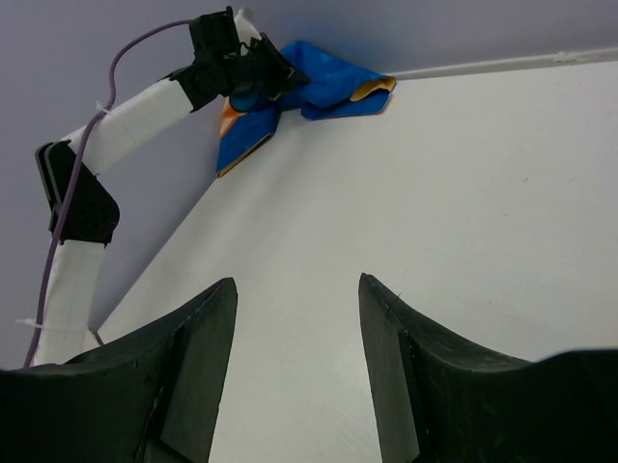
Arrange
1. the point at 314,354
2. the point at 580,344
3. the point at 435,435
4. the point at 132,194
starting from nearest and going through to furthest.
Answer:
the point at 435,435 < the point at 580,344 < the point at 314,354 < the point at 132,194

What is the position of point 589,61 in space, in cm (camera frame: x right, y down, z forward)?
(35.5, -22.1, 48.1)

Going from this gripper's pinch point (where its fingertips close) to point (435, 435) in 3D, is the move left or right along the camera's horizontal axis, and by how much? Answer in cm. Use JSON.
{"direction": "right", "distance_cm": 2.6}

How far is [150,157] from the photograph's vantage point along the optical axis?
80.6 cm

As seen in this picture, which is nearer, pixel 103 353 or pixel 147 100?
pixel 103 353

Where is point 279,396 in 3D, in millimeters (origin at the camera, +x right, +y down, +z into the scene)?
(-37, 190, 443)

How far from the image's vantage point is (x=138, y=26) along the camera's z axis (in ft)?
2.418

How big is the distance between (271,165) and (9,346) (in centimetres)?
61.3

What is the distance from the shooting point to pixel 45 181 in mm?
455

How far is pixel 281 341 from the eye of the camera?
489 millimetres

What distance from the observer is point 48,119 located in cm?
68.2

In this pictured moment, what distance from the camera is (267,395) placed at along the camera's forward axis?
17.83 inches

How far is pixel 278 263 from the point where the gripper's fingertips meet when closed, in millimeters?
434

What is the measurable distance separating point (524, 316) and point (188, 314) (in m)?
0.335

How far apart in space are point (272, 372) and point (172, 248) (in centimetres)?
44.5

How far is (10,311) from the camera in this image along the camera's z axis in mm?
709

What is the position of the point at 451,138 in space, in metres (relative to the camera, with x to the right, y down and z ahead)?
(0.196, -0.134, 0.531)

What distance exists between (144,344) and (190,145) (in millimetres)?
837

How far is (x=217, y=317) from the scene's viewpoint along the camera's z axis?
0.379 feet

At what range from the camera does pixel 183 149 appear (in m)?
0.846

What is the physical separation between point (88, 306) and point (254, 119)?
520mm

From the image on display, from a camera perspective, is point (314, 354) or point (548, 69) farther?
point (548, 69)

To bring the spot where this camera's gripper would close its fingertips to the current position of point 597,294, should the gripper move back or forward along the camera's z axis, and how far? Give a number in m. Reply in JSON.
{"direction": "forward", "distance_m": 0.172}

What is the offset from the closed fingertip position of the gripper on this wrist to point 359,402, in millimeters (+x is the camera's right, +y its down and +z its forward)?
(54, 151, 235)

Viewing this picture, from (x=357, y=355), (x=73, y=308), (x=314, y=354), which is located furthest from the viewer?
(x=73, y=308)

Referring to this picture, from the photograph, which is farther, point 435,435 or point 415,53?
point 415,53

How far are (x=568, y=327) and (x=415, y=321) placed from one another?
30.0 cm
